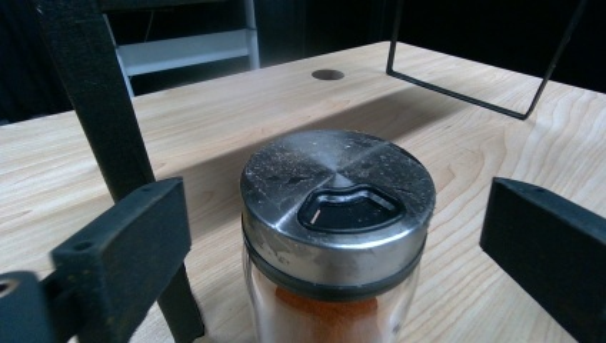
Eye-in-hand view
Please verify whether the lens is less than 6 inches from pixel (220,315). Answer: No.
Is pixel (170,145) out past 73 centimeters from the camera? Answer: No.
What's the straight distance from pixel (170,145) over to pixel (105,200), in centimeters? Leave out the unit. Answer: 10.0
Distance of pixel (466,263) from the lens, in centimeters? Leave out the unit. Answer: 23.3
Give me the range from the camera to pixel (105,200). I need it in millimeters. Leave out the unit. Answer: 268
